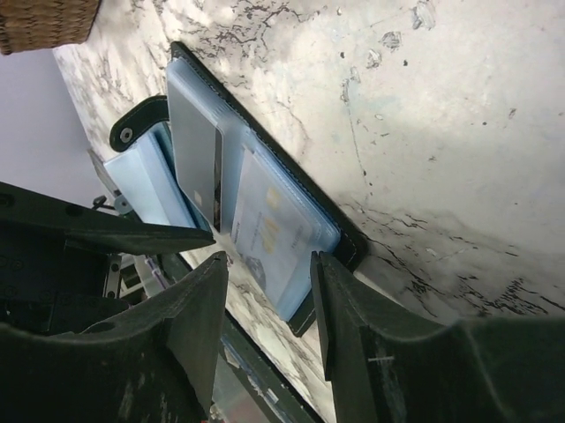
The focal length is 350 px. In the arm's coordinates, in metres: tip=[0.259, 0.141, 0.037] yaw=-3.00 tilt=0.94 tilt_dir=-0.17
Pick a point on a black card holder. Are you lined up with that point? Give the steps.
Black card holder: pixel (351, 248)
Where the gripper would land if lowered vertically: (300, 243)
Error right in the picture ≈ 0.024 m
Error up in the picture ≈ 0.010 m
Picture right, in the arm's axes = (cos(yaw), sin(yaw)) = (cos(-3.00), sin(-3.00)) = (-0.990, -0.141)
Picture up, in the arm's axes = (-sin(yaw), cos(yaw)) = (0.141, -0.990)
Move = error right × picture right + error up × picture up = 0.024 × (-0.990, -0.141) + 0.010 × (0.141, -0.990) = (-0.022, -0.013) m
Target = tip + move = (0.259, 0.141) + (-0.022, -0.013) = (0.237, 0.128) m
Distance to move = √((-0.022)² + (-0.013)²) = 0.026 m
Lined up (within 0.02 m)? 0.026 ≥ 0.02, so no
